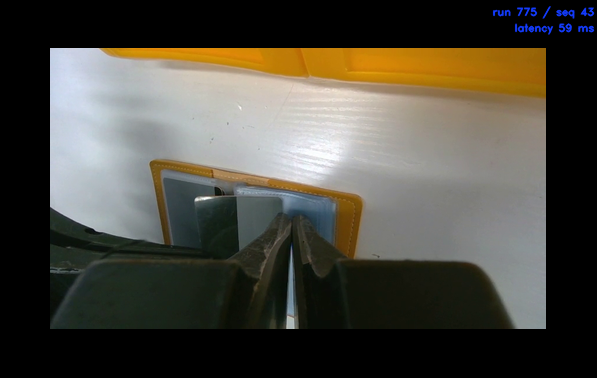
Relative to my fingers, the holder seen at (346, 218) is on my right.
